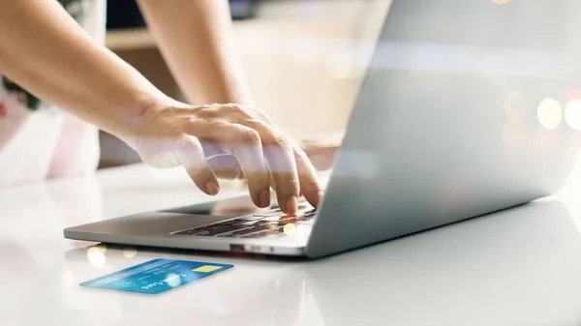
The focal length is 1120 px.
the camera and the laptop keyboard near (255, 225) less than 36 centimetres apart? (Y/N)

N

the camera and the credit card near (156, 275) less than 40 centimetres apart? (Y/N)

N

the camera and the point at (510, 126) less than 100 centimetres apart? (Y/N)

Y

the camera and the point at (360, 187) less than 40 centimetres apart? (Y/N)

N

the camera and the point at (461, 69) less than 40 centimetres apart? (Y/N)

N

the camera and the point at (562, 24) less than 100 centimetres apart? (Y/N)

Y

